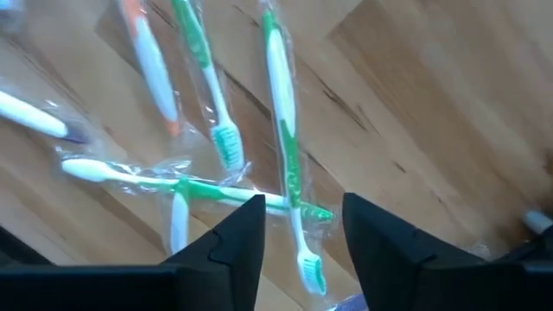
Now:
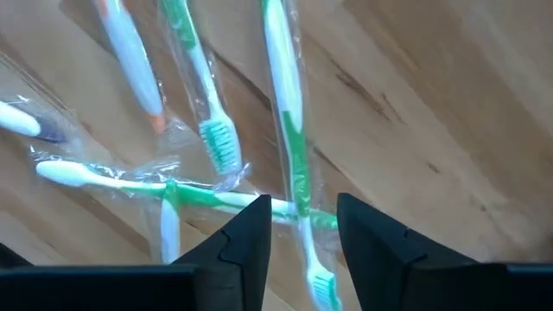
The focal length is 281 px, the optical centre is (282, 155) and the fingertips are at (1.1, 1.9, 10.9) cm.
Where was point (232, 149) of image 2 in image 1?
[237, 150]
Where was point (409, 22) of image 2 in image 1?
[379, 52]
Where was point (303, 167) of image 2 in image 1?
[296, 166]
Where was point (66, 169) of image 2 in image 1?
[89, 167]
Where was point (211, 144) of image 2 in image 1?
[220, 145]
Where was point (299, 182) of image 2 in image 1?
[291, 179]
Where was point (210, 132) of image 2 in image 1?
[219, 135]
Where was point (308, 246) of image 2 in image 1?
[298, 233]
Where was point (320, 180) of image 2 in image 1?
[308, 177]
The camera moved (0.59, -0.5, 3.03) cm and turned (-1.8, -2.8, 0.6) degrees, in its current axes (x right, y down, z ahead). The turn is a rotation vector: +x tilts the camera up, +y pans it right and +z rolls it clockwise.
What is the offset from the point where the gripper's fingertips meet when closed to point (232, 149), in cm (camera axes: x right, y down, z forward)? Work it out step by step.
Same point in image 1: (237, 150)
Lens distortion: small
Corrected for the turn = (237, 150) rotated by (1.8, 2.8, -0.6) degrees = (251, 142)
Shift in x = 251 − 232 = 19 px
Pixels from centre = 251 − 282 = -31 px
Depth = (focal length × move right − pixels from centre × move ahead) ÷ shift = (281 × 0.59 − (-31) × 3.03) ÷ 19 = (165.79 − (-93.93)) ÷ 19 = 259.72 ÷ 19 = 13.7 cm
Right of the camera = (x − centre x) × depth ÷ focal length = (232 − 282) × 13.7 ÷ 281 = -2.4 cm
Down from the camera = (y − centre y) × depth ÷ focal length = (149 − 155) × 13.7 ÷ 281 = -0.3 cm
From the fingertips = (right, down, depth) − fingertips = (-2.4, -0.3, 13.7) − (1.1, 1.9, 10.9) = (-3.5, -2.2, 2.8) cm
Would the fingertips close on that exact spot? no
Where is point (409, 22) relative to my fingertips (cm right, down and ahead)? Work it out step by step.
Same point in image 1: (379, 52)
Lens distortion: small
Corrected for the turn = (379, 52) rotated by (1.8, 2.8, -0.6) degrees = (395, 39)
Shift in y = 39 − 22 = 17 px
Pixels from centre = 39 − 155 = -116 px
Depth = (focal length × move down − pixels from centre × move ahead) ÷ shift = (281 × (-0.5) − (-116) × 3.03) ÷ 17 = (-140.5 − (-351.48)) ÷ 17 = 210.98 ÷ 17 = 12.4 cm
Right of the camera = (x − centre x) × depth ÷ focal length = (409 − 282) × 12.4 ÷ 281 = 5.6 cm
Down from the camera = (y − centre y) × depth ÷ focal length = (22 − 155) × 12.4 ÷ 281 = -5.9 cm
From the fingertips = (right, down, depth) − fingertips = (5.6, -5.9, 12.4) − (1.1, 1.9, 10.9) = (4.5, -7.8, 1.5) cm
Would the fingertips close on that exact spot? no
